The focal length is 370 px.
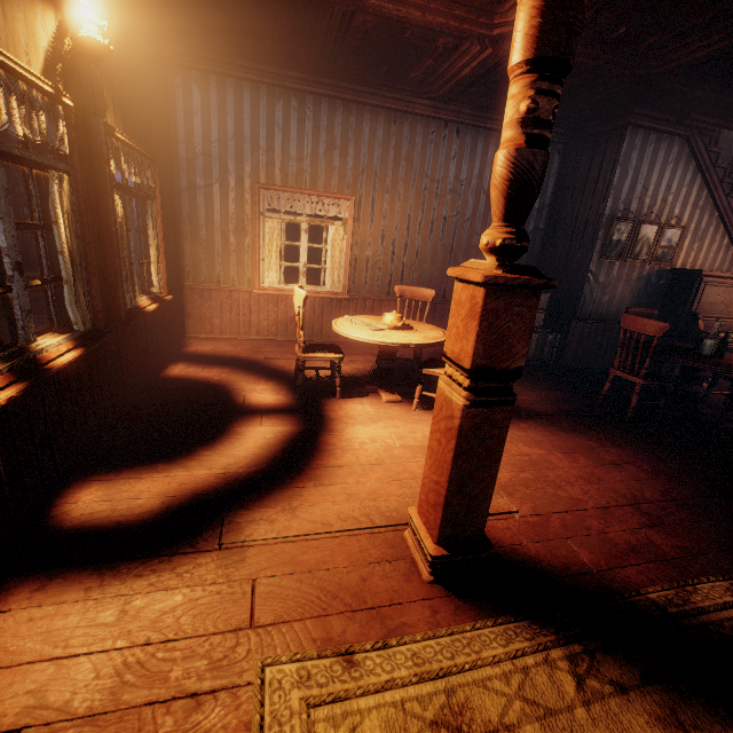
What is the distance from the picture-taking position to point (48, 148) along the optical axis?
2412mm

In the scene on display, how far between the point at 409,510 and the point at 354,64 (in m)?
5.52

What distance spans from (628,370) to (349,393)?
3.41 m

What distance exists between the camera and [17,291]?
2082 mm

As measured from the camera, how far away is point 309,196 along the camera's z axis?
5809 millimetres

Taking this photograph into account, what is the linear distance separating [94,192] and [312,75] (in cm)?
388

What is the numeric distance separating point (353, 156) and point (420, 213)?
145cm

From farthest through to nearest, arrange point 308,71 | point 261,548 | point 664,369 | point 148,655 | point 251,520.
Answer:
1. point 664,369
2. point 308,71
3. point 251,520
4. point 261,548
5. point 148,655

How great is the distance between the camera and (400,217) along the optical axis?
630 centimetres

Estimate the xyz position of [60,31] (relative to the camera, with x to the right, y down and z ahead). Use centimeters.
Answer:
(-204, -224, 245)

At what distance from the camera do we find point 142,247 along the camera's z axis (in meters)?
4.18

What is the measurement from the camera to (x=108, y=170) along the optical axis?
3.00 meters

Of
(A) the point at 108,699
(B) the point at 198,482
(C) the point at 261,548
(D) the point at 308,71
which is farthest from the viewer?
(D) the point at 308,71

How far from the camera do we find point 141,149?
3.76m

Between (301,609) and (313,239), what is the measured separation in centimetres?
1236

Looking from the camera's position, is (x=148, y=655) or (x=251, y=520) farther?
(x=251, y=520)

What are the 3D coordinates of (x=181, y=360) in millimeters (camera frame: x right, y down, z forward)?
(-2516, -86, 4984)

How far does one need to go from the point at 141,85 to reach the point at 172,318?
2.70 metres

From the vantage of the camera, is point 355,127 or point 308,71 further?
point 355,127

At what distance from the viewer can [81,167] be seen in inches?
102

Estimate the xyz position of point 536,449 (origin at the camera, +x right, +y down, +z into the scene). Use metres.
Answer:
(1.65, 0.80, 3.55)

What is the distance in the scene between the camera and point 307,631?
1693 millimetres

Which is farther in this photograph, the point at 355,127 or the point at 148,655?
the point at 355,127
